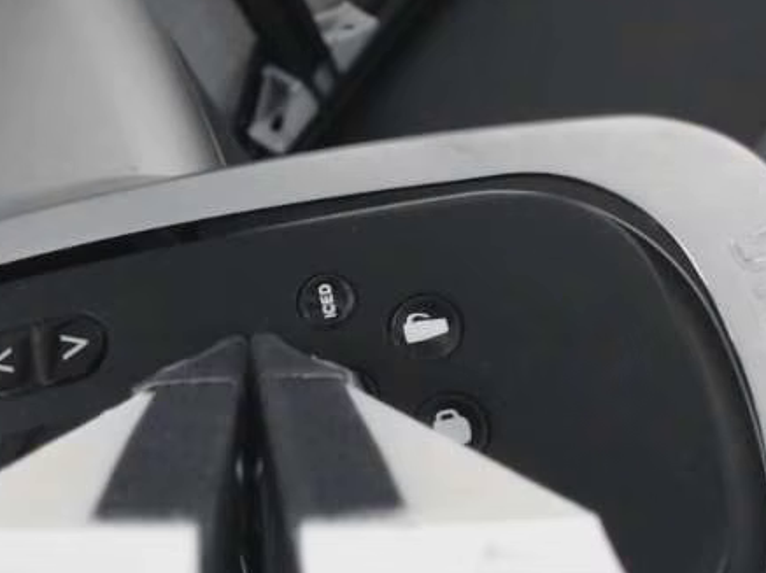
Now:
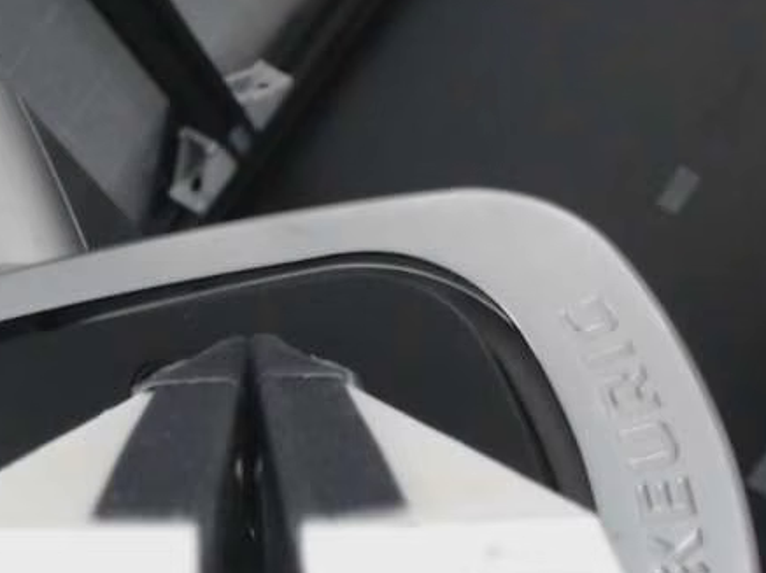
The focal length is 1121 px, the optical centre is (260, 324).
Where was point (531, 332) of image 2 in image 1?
[700, 261]
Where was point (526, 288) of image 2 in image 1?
[695, 217]
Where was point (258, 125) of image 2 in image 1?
[342, 66]
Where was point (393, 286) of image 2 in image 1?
[563, 209]
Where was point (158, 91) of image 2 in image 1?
[248, 27]
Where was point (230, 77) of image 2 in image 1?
[318, 16]
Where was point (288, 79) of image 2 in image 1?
[373, 21]
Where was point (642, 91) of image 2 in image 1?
[736, 48]
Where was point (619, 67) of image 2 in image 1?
[714, 22]
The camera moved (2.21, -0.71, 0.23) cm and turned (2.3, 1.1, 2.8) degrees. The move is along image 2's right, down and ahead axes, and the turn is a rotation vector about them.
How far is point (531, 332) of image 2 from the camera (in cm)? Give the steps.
Same point in image 1: (700, 261)
Lens distortion: small
Corrected for the turn = (700, 261) rotated by (-2.3, -1.1, -2.8) degrees = (672, 286)
Disparity in x = 672 - 531 = 141 px
Pixels from centre = 672 - 260 = 412 px
Depth = (focal length × move right - pixels from centre × move ahead) / disparity = (1121 × 2.21 - 412 × 0.23) / 141 = (2477.41 - 94.76) / 141 = 2382.65 / 141 = 16.9 cm
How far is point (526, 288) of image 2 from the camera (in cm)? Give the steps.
Same point in image 1: (695, 217)
Lens distortion: small
Corrected for the turn = (695, 217) rotated by (-2.3, -1.1, -2.8) degrees = (664, 242)
Disparity in x = 664 - 526 = 138 px
Pixels from centre = 664 - 260 = 404 px
Depth = (focal length × move right - pixels from centre × move ahead) / disparity = (1121 × 2.21 - 404 × 0.23) / 138 = (2477.41 - 92.92) / 138 = 2384.49 / 138 = 17.3 cm
